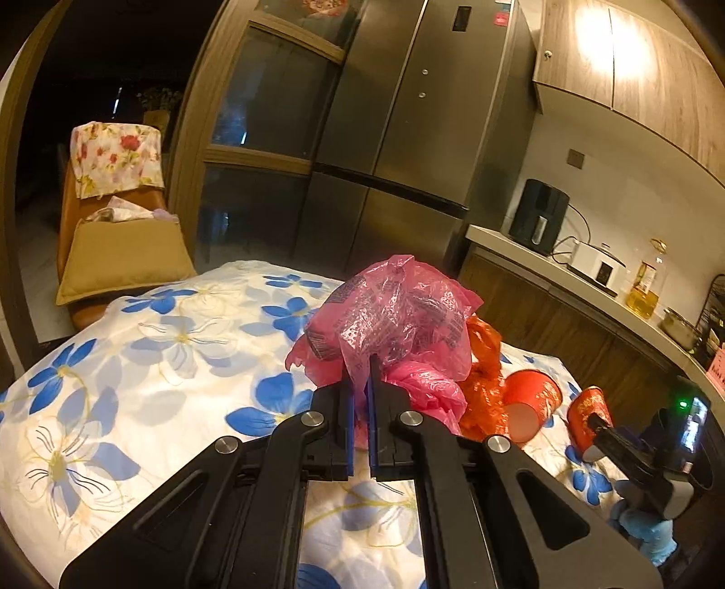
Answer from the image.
measured depth of the spot at pixel (369, 371) ... 3.9 in
the spot at pixel (156, 355) camera depth ... 7.9 in
the spot at pixel (267, 124) distance from viewpoint ... 38.6 in
